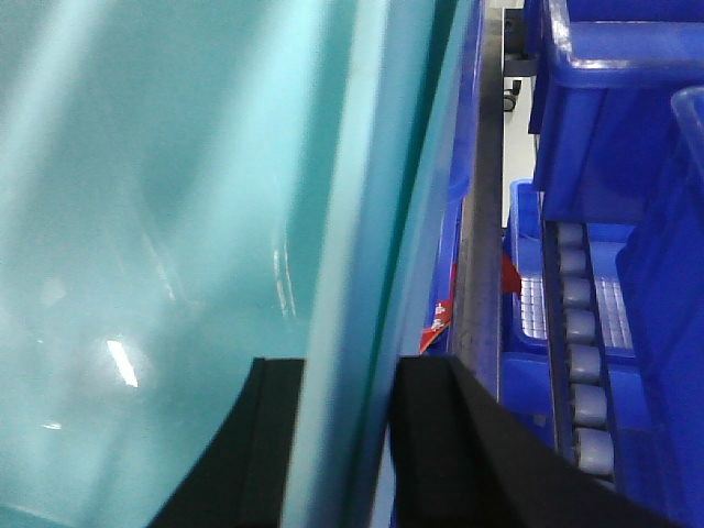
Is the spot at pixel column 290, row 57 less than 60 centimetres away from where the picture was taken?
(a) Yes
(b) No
a
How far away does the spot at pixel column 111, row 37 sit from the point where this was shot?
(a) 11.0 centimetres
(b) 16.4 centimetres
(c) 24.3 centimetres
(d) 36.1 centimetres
c
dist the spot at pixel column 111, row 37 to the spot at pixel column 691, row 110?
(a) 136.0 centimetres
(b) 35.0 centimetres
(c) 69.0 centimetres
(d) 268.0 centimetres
b
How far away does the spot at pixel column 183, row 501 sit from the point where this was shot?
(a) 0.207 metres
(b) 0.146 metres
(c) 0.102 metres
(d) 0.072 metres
d
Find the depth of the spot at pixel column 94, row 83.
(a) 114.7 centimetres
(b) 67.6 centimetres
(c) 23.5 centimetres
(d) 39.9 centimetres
c
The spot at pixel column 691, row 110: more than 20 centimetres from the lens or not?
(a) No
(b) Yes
b
